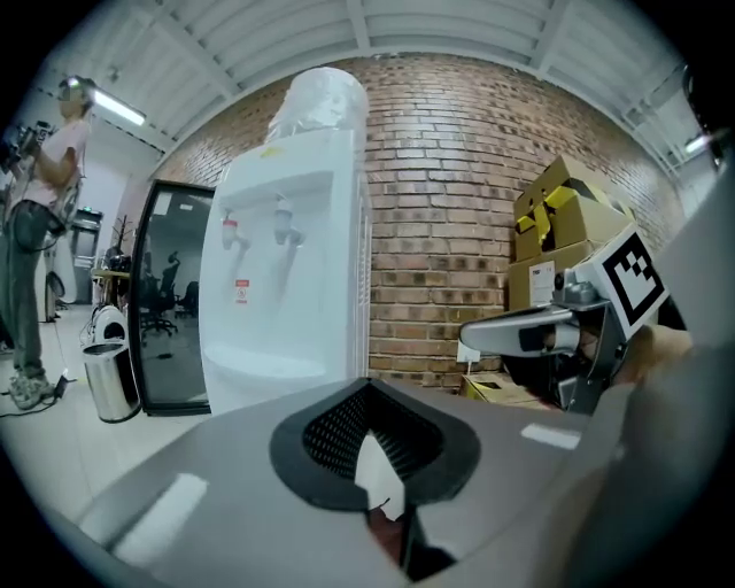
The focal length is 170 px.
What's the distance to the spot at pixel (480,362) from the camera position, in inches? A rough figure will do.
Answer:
Approximately 21 in.
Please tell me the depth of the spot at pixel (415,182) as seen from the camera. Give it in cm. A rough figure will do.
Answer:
Approximately 61 cm.
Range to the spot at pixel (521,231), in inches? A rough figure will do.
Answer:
Approximately 18 in.
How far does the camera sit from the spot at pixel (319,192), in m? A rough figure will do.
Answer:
Approximately 0.26 m.
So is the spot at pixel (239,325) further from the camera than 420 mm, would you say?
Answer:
No.
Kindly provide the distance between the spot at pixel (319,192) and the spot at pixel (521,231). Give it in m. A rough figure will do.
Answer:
Approximately 0.63 m.
